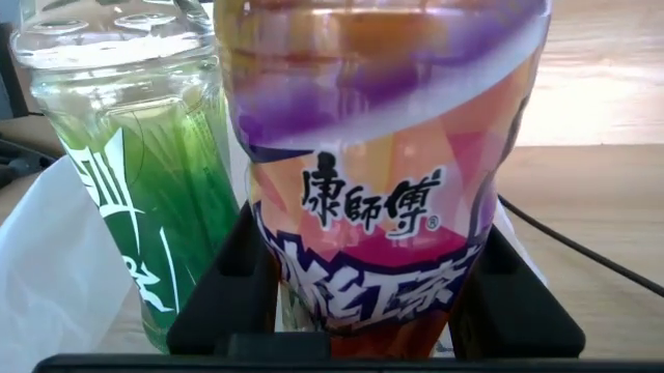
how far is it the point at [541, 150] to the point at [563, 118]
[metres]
0.044 m
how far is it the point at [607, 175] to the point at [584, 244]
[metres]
0.135 m
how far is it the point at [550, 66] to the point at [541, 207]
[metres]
0.176 m
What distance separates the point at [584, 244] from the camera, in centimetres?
25.1 cm
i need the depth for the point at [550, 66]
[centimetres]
37.0 cm
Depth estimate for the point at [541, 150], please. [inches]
15.7 in
